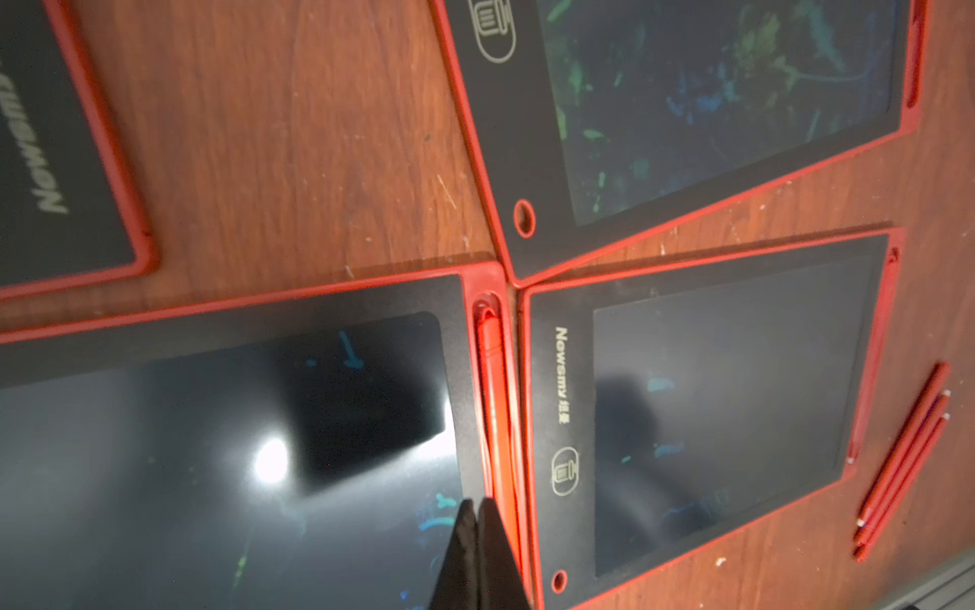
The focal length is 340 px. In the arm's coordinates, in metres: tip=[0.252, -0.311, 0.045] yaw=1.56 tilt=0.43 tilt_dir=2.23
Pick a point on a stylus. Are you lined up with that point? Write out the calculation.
Stylus: pixel (493, 402)
Going straight down, the gripper lands at: (456, 452)
Gap right in the image ~ 0.014 m
Gap up in the image ~ 0.016 m
Image right, in the arm's axes = (cos(yaw), sin(yaw)) = (cos(1.56), sin(1.56)) = (0.011, 1.000)
Image up, in the arm's axes = (-sin(yaw), cos(yaw)) = (-1.000, 0.011)
Move = gap right * image right + gap up * image up = 0.014 * (0.011, 1.000) + 0.016 * (-1.000, 0.011) = (-0.016, 0.014) m
Target = tip + move = (0.252, -0.311) + (-0.016, 0.014) = (0.236, -0.297) m
Length of the move = sqrt((-0.016)**2 + 0.014**2) = 0.021 m
Lined up (within 0.02 m)? 0.021 >= 0.02, so no
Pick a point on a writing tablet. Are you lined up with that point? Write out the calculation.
Writing tablet: pixel (158, 475)
Going straight down, the gripper lands at: (456, 452)
Gap right in the image ~ -0.083 m
Gap up in the image ~ 0.009 m, after correcting for the viewing angle (in raw pixels, the point is below the landing spot)
Image right, in the arm's axes = (cos(yaw), sin(yaw)) = (cos(1.56), sin(1.56)) = (0.011, 1.000)
Image up, in the arm's axes = (-sin(yaw), cos(yaw)) = (-1.000, 0.011)
Move = gap right * image right + gap up * image up = -0.083 * (0.011, 1.000) + 0.009 * (-1.000, 0.011) = (-0.010, -0.083) m
Target = tip + move = (0.252, -0.311) + (-0.010, -0.083) = (0.242, -0.394) m
Length of the move = sqrt((-0.010)**2 + (-0.083)**2) = 0.084 m
Lined up (within 0.02 m)? 0.084 >= 0.02, so no
